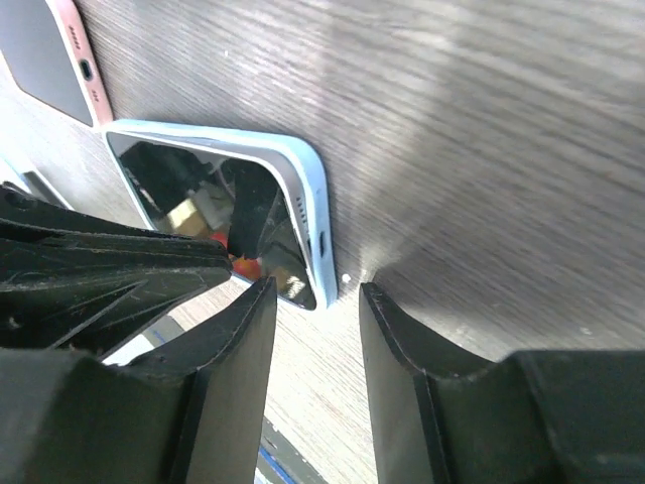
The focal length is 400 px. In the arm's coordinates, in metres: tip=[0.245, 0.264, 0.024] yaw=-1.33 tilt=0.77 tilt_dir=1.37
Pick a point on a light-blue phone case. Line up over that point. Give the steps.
Light-blue phone case: at (307, 202)
Spot straight below the gripper: (324, 283)
Gap right in the picture ~ -0.005 m
Gap up in the picture ~ 0.034 m
Picture right, in the arm's axes = (cos(yaw), sin(yaw)) = (cos(-1.33), sin(-1.33)) = (0.238, -0.971)
Picture up, in the arm's axes = (-sin(yaw), cos(yaw)) = (0.971, 0.238)
Move = gap right * picture right + gap up * picture up = -0.005 * (0.238, -0.971) + 0.034 * (0.971, 0.238) = (0.032, 0.013) m
Goal = tip + move = (0.245, 0.264) + (0.032, 0.013) = (0.277, 0.277) m
Distance to move = sqrt(0.032**2 + 0.013**2) = 0.035 m
Lined up to begin with (within 0.02 m)? 0.035 >= 0.02, so no
